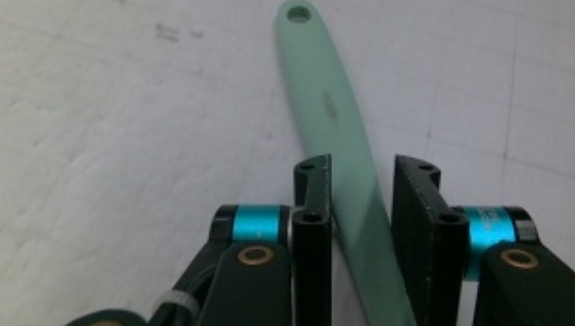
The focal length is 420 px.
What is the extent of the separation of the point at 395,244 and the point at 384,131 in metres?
0.043

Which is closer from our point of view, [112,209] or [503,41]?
[112,209]

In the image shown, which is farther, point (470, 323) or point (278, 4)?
point (278, 4)

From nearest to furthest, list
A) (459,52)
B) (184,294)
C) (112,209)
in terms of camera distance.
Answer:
1. (184,294)
2. (112,209)
3. (459,52)

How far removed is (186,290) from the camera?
69 millimetres

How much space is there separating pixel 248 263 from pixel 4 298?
7.6cm

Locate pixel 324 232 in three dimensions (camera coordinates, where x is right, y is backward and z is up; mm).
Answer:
(6, -70, -12)

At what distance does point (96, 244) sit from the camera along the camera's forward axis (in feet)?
0.365

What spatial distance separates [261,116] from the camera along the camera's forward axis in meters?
0.127

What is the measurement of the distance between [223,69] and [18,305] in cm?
8.3

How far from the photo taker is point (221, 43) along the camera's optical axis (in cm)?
13.8

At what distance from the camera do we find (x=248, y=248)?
2.73 inches

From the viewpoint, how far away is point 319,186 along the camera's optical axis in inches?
3.19

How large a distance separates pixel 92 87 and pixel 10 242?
0.161ft

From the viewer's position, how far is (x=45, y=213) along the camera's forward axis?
0.377 feet

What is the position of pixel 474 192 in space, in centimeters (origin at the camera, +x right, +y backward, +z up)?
(5.4, -11.5, -0.9)

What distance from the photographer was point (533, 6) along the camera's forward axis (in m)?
0.145

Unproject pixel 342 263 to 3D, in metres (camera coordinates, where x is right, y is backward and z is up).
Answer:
(0.013, -0.095, -0.023)

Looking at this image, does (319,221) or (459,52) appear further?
(459,52)

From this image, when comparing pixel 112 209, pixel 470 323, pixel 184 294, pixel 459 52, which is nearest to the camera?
pixel 184 294

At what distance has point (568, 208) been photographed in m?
0.113

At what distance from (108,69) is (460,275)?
117mm

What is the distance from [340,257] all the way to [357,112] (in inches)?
1.83
